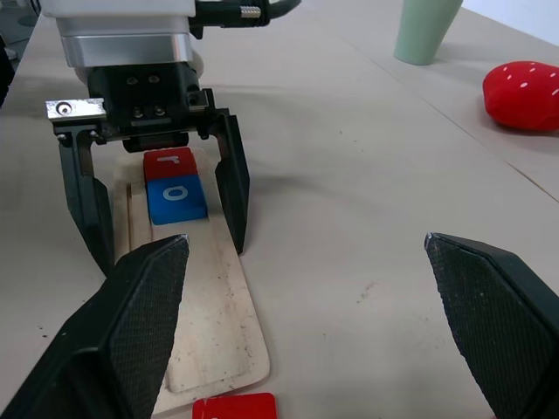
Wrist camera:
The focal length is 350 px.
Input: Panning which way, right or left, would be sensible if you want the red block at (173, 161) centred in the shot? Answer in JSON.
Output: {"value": "left"}
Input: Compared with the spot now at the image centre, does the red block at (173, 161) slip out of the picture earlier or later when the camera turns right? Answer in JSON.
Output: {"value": "earlier"}
